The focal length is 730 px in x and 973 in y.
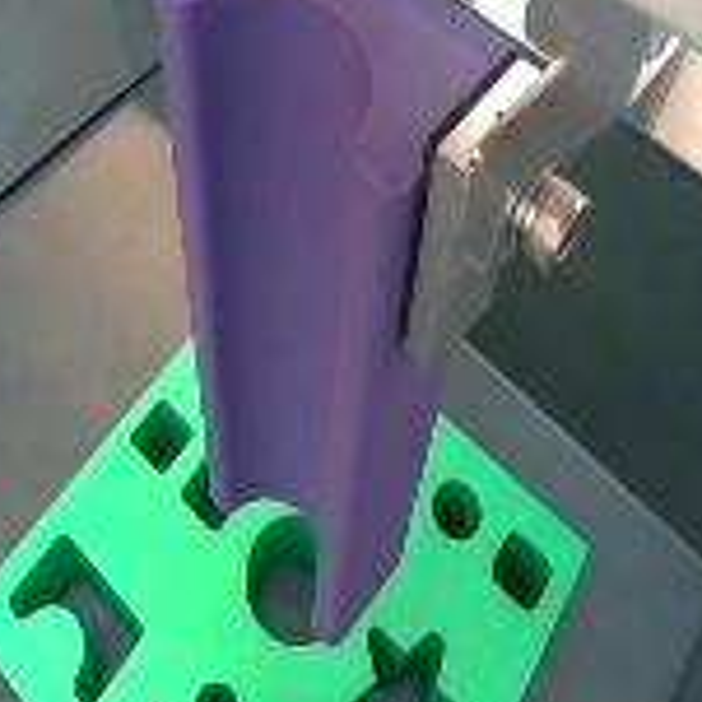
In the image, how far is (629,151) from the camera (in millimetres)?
386

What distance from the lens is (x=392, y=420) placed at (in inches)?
6.29

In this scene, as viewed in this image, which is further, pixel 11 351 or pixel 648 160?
pixel 11 351

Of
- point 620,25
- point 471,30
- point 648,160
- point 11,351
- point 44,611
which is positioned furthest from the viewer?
point 11,351

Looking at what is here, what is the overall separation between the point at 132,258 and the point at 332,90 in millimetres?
398

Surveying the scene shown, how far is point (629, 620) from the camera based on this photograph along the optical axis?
0.436 m

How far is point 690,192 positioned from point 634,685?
204 mm

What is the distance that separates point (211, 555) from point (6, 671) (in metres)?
0.106

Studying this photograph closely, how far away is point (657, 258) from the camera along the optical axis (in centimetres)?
39.9

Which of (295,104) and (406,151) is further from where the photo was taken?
(295,104)

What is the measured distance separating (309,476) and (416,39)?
0.125 meters

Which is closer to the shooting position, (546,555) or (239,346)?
(239,346)

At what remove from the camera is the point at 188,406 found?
405 millimetres

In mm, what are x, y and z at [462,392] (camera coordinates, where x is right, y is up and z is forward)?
(72, -20, 487)

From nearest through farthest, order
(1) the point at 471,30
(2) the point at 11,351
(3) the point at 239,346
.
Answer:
(1) the point at 471,30, (3) the point at 239,346, (2) the point at 11,351

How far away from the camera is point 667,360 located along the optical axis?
0.419 metres

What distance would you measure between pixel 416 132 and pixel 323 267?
58mm

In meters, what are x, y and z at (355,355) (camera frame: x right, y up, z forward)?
(0.001, -0.001, 0.136)

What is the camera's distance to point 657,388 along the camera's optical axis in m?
0.429

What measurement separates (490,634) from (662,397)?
0.492 ft

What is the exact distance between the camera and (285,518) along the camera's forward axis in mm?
387

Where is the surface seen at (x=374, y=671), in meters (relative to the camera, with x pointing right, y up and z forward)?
(0.012, -0.129, 0.393)

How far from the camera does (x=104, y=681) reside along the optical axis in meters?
0.382
